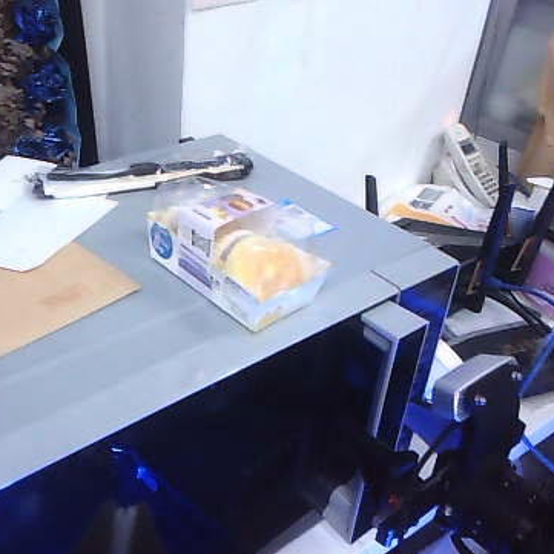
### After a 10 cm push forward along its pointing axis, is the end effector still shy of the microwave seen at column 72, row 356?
yes

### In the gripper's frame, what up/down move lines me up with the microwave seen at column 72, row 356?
down 20.7 cm

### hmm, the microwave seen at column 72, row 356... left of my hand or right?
left

